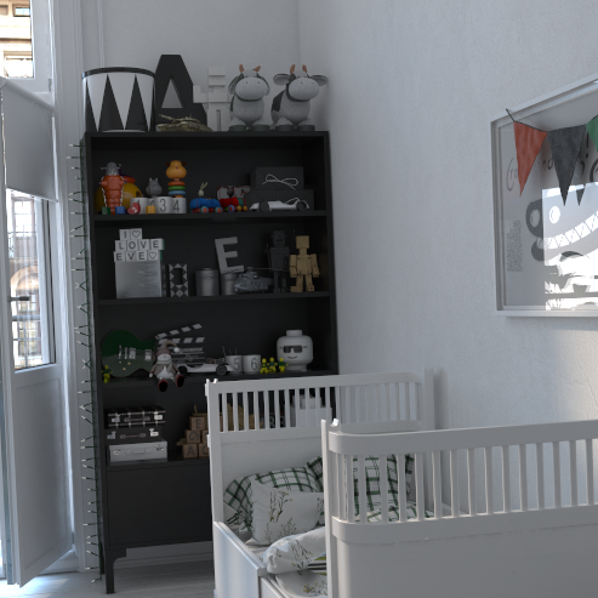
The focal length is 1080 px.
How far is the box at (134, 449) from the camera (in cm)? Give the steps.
Edge pixels: (108, 452), (167, 449)
Actual size ≈ 22.4 cm
Apparent size = sqrt((167 - 108)^2 + (452 - 449)^2) = 59 px
Distance = focal length * actual size / apparent size = 1080 * 22.4 / 59 = 410.0 cm
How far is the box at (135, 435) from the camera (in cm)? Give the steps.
Edge pixels: (104, 438), (161, 432)
Actual size ≈ 21.6 cm
Apparent size = sqrt((161 - 104)^2 + (438 - 432)^2) = 57 px
Distance = focal length * actual size / apparent size = 1080 * 21.6 / 57 = 409.3 cm
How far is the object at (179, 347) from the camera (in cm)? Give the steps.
Edge pixels: (155, 346), (203, 346)
Actual size ≈ 19.2 cm
Apparent size = 203 - 155 = 48 px
Distance = focal length * actual size / apparent size = 1080 * 19.2 / 48 = 432.0 cm
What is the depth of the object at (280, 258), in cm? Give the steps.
Edge pixels: (282, 230), (275, 293)
Actual size ≈ 25.0 cm
Apparent size = sqrt((282 - 275)^2 + (293 - 230)^2) = 63 px
Distance = focal length * actual size / apparent size = 1080 * 25.0 / 63 = 428.6 cm
